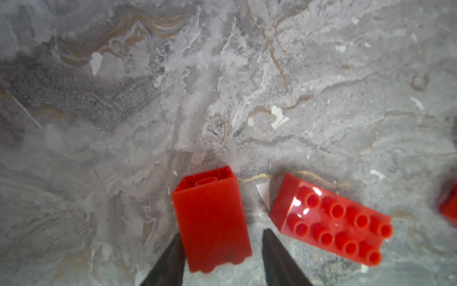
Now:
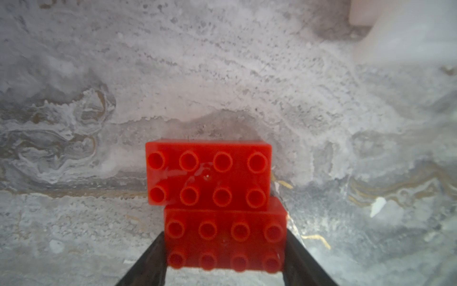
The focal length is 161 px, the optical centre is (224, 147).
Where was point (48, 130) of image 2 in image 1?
out of view
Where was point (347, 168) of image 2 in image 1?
[49, 29]
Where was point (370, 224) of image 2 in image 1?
[95, 82]
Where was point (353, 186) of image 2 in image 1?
[63, 47]
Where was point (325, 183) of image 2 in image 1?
[33, 50]
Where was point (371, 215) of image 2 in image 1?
[93, 73]
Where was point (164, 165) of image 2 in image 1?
moved
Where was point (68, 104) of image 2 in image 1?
out of view
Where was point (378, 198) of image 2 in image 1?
[92, 53]
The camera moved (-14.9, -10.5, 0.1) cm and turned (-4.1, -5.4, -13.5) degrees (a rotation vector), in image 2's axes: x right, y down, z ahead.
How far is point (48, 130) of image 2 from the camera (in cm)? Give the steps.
In image 1: out of view, so can't triangulate
Estimated depth ≈ 10.3 cm
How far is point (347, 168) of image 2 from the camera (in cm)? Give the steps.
In image 1: (49, 29)
Lens distortion: small, but non-square pixels can throw off triangulation
Estimated depth ≈ 9.6 cm
